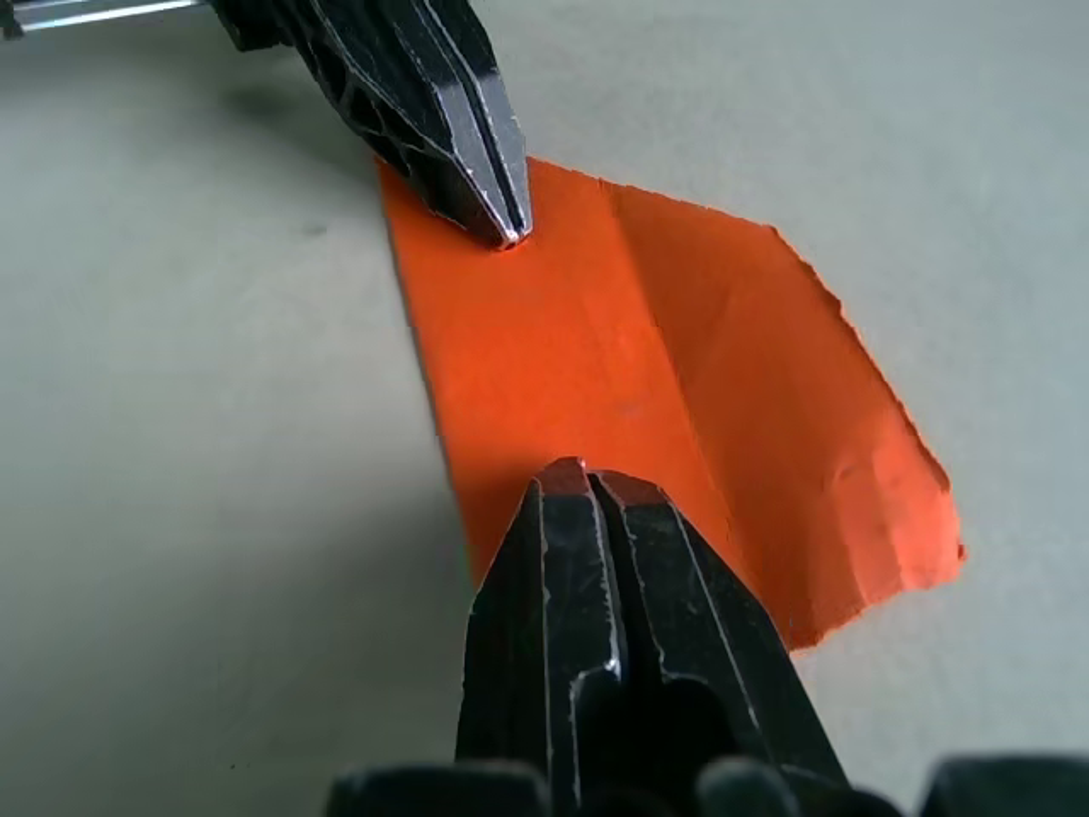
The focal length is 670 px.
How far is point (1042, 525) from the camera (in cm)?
11.7
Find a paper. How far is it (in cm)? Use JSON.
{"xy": [655, 341], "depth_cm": 12.4}
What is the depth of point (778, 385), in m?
0.118
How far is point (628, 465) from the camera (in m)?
0.110
